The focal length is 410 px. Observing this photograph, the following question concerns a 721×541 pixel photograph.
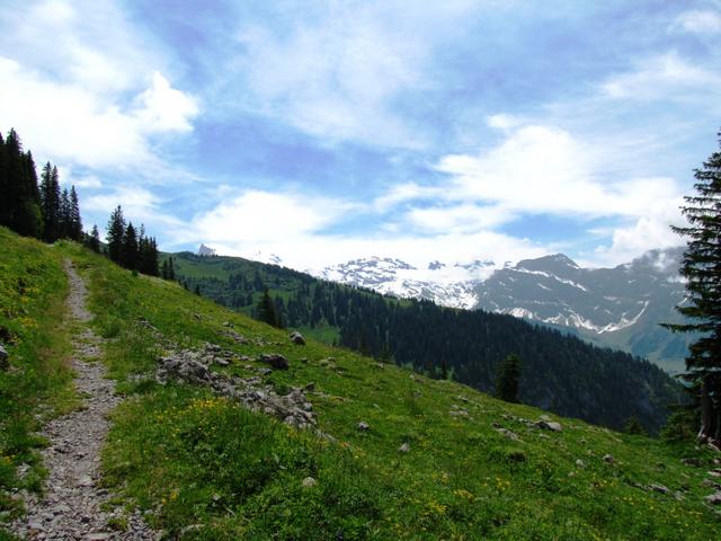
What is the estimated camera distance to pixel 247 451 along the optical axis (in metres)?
11.0

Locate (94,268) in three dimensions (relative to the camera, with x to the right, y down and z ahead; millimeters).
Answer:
(-27637, -175, 42625)

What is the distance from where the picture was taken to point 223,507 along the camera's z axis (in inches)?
366

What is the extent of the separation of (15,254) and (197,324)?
507 inches

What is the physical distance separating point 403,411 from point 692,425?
87.7 ft

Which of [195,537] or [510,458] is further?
[510,458]

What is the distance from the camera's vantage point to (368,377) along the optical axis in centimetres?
2953

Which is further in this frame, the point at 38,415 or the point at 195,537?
the point at 38,415

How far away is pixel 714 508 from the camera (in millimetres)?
17781

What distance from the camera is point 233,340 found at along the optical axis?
2898 cm

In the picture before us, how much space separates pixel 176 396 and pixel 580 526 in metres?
13.7

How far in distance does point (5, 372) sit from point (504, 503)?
16.6 metres

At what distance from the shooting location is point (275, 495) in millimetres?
9531

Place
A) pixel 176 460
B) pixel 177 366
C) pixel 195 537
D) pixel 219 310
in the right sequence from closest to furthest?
pixel 195 537 < pixel 176 460 < pixel 177 366 < pixel 219 310

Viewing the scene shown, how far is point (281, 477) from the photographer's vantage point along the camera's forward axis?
10195 mm

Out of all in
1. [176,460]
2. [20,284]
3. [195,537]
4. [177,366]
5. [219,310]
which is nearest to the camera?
[195,537]

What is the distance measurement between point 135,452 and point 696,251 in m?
36.1

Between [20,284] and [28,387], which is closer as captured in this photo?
[28,387]

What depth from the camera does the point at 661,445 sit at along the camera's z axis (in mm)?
30219

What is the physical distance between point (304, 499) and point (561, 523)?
8.06 m

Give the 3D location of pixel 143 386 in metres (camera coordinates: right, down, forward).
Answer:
(-8.18, 4.36, 15.51)

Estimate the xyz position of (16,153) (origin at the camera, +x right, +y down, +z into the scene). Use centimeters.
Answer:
(-6402, -2169, 7644)

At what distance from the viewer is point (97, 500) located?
9.20 meters
